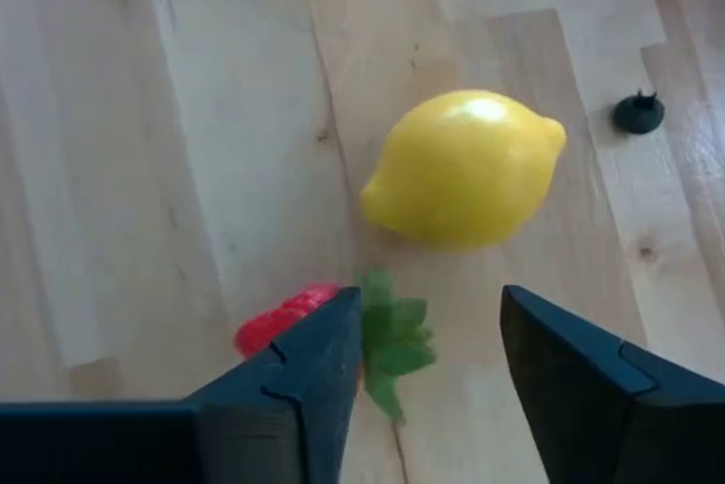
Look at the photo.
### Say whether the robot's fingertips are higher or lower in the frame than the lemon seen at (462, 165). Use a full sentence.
The robot's fingertips are lower in the frame.

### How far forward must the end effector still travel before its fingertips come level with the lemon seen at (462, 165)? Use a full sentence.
The forward offset of the lemon seen at (462, 165) from the gripper's fingertips along the gripper's pointing direction is 1.4 cm.

